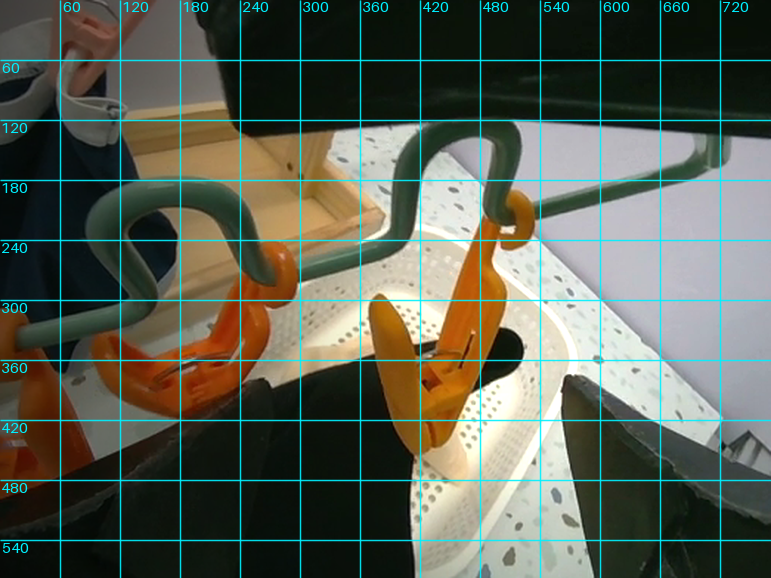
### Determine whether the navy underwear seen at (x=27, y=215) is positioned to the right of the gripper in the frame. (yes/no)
no

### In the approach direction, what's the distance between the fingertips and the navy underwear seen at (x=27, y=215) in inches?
4.2 inches

